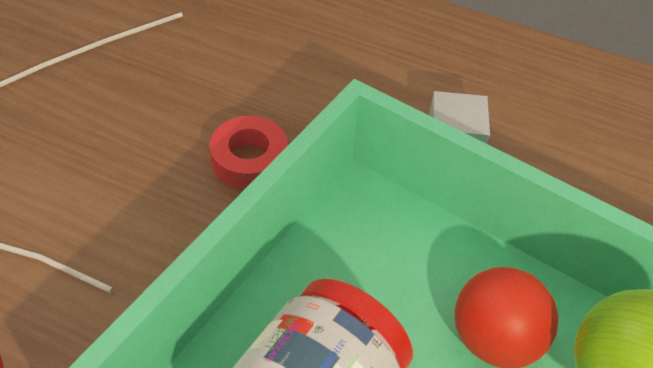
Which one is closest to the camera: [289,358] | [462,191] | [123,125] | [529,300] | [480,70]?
[289,358]

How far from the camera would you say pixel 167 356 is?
0.47 metres

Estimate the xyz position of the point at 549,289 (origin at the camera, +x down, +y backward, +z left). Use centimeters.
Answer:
(7.5, -52.2, -15.8)

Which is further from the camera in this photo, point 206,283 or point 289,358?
point 206,283

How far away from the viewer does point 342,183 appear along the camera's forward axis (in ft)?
1.89

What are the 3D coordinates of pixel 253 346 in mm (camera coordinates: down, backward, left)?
(91, -413, 41)

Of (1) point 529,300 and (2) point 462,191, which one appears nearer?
(1) point 529,300

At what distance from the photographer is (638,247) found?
1.553 feet

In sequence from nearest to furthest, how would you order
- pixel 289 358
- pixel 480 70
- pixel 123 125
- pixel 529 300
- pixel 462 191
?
pixel 289 358
pixel 529 300
pixel 462 191
pixel 123 125
pixel 480 70

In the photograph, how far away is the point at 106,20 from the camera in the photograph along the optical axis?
692 mm

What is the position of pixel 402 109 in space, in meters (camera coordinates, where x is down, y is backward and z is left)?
(-0.054, -0.528, -0.055)

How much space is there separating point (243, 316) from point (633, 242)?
0.854 ft

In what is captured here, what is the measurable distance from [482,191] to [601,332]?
155mm

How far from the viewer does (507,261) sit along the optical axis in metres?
0.54

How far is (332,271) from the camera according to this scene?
52.4 centimetres

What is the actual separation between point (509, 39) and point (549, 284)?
0.892 feet

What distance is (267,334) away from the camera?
41.4 centimetres

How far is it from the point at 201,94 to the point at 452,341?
0.986 feet

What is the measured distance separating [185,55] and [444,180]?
27.3 centimetres

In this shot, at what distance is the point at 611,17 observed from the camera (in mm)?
2147

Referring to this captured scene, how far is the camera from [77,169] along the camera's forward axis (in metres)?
0.58

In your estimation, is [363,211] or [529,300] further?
[363,211]

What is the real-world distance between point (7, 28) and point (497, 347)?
52.1 centimetres
